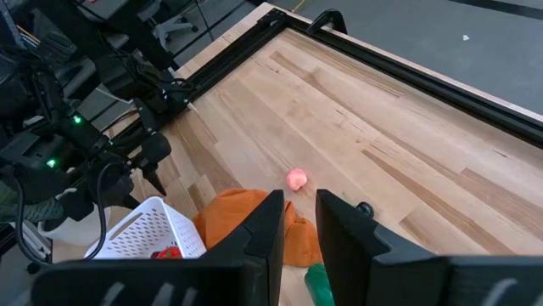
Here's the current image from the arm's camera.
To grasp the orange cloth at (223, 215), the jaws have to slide left.
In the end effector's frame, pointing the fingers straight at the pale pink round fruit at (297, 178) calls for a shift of 2.0 cm right and 12.6 cm down.
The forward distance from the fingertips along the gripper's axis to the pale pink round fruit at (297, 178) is 27.9 cm.
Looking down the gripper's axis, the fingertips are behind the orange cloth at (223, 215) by 25.9 cm.
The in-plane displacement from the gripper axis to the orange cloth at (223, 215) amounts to 9.1 cm left and 17.8 cm down.
